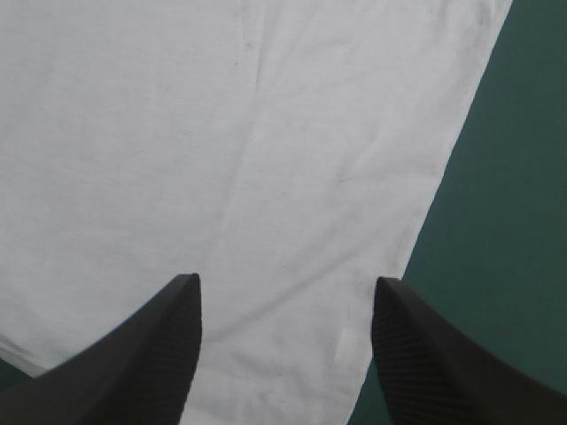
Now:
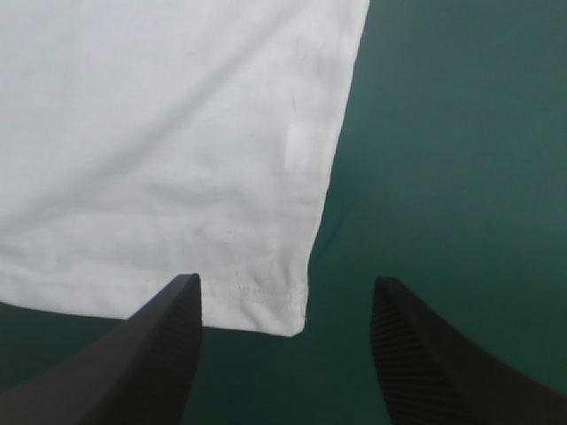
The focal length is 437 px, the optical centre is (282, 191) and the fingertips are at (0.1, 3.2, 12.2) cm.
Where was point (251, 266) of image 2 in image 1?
out of view
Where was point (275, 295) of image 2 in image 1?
out of view
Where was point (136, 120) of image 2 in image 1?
[238, 306]
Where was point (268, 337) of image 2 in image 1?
out of view
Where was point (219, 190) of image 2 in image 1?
[283, 367]
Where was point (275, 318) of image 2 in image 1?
out of view
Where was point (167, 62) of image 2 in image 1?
[268, 270]
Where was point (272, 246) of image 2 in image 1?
[314, 420]
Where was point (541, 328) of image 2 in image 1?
out of view
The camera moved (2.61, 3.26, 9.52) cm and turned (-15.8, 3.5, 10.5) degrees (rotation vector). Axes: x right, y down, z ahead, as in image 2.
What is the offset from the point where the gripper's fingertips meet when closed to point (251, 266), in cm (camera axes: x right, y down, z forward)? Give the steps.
In image 1: out of view, so can't triangulate
Depth by eye ~ 21.4 cm
Right of the camera = (x - centre x) * depth / focal length = (251 - 282) * 21.4 / 437 = -1.5 cm
Down from the camera = (y - centre y) * depth / focal length = (266 - 191) * 21.4 / 437 = 3.7 cm
Offset = (right, down, depth) - fingertips = (-1.5, 3.7, 21.4) - (0.1, 3.2, 12.2) = (-1.6, 0.5, 9.2) cm
Between the fingers? no
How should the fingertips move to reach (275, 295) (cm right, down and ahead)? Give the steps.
In image 1: out of view, so can't triangulate
Depth by eye ~ 21.5 cm
Right of the camera = (x - centre x) * depth / focal length = (275 - 282) * 21.5 / 437 = -0.3 cm
Down from the camera = (y - centre y) * depth / focal length = (295 - 191) * 21.5 / 437 = 5.1 cm
Offset = (right, down, depth) - fingertips = (-0.3, 5.1, 21.5) - (0.1, 3.2, 12.2) = (-0.4, 1.9, 9.3) cm
Between the fingers? no
